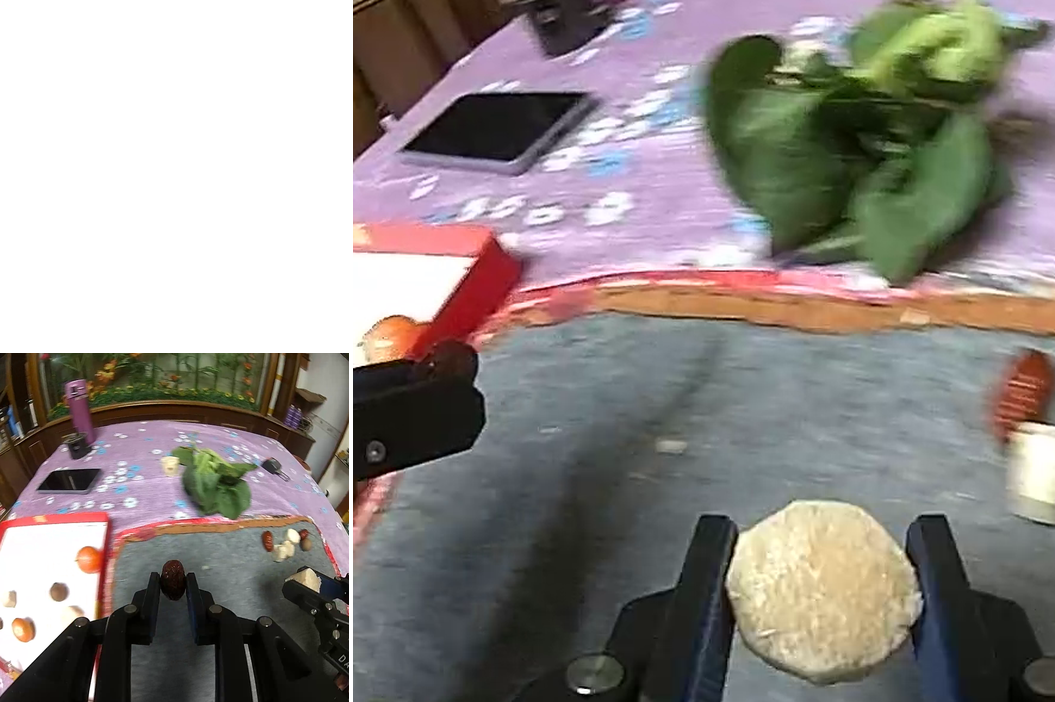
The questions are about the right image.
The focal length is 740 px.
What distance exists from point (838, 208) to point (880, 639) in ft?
0.62

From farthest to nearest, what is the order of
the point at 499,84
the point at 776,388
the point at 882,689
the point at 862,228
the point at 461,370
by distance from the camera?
the point at 499,84 > the point at 862,228 > the point at 776,388 > the point at 461,370 > the point at 882,689

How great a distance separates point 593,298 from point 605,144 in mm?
149

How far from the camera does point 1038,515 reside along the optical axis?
0.16m

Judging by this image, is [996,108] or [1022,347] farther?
[996,108]

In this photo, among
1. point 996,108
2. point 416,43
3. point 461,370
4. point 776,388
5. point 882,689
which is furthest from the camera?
point 416,43

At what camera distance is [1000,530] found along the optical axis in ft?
0.57

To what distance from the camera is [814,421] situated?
21.7 cm

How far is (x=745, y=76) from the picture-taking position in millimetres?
262

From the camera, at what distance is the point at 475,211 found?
0.40 metres

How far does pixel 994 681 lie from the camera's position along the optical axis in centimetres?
7.2

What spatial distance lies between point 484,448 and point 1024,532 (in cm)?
18.5

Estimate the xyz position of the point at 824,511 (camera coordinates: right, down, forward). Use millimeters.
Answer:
(17, 23, 103)

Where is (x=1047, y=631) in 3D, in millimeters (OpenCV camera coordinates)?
(81, 69, 154)

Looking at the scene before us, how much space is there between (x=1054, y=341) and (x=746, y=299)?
10.6cm

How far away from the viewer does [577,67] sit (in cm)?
49.4

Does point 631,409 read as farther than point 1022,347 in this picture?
Yes

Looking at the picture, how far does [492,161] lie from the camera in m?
0.42

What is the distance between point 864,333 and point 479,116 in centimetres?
36.1

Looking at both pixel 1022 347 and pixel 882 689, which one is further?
pixel 1022 347

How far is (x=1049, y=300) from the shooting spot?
0.21 m

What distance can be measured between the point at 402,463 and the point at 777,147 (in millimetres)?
155

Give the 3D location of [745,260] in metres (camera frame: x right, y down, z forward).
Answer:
(0.016, -0.035, 0.284)
